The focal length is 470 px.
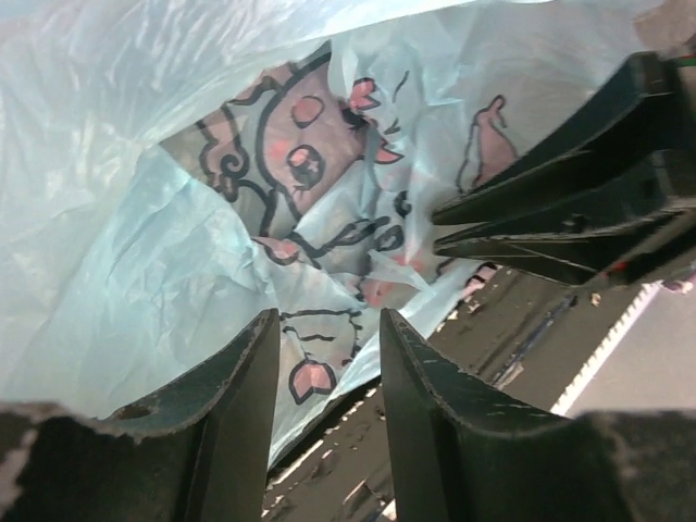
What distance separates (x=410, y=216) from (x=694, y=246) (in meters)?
0.122

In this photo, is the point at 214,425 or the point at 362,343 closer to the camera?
the point at 214,425

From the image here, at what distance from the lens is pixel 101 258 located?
16.6 centimetres

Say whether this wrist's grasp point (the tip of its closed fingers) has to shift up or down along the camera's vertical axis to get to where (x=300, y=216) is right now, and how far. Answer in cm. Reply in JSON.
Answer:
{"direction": "up", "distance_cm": 4.2}

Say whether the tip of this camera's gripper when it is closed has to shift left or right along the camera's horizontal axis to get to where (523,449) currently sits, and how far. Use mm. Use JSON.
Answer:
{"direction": "right", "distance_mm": 22}

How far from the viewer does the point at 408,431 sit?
0.285ft

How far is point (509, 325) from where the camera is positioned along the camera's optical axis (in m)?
0.327

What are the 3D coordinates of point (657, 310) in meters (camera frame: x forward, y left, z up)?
(0.418, -0.272, -0.044)

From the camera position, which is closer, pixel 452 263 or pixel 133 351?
pixel 133 351

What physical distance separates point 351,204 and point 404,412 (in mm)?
177

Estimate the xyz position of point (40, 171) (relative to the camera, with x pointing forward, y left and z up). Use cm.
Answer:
(16.2, 10.8, 3.2)

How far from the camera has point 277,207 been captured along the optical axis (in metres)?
0.239

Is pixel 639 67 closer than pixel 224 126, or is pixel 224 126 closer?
pixel 639 67

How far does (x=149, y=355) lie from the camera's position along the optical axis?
0.566ft

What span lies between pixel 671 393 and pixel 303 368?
1.243 ft

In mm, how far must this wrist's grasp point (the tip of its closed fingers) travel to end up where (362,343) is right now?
89

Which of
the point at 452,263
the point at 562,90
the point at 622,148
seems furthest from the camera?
the point at 452,263

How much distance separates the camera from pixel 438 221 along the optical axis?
0.839 ft

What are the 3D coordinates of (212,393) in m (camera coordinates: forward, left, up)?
(0.081, 0.024, -0.023)

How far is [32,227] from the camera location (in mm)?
159

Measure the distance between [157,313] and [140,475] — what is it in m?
0.136

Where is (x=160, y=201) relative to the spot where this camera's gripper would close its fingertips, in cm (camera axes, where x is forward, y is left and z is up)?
(2.3, 6.4, 4.1)

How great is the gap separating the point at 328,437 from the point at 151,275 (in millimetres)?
141

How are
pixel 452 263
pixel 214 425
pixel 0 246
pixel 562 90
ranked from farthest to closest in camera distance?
pixel 452 263
pixel 562 90
pixel 0 246
pixel 214 425

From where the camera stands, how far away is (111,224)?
0.167 m

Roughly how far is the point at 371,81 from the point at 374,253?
8.8cm

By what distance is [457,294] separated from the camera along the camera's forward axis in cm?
27.3
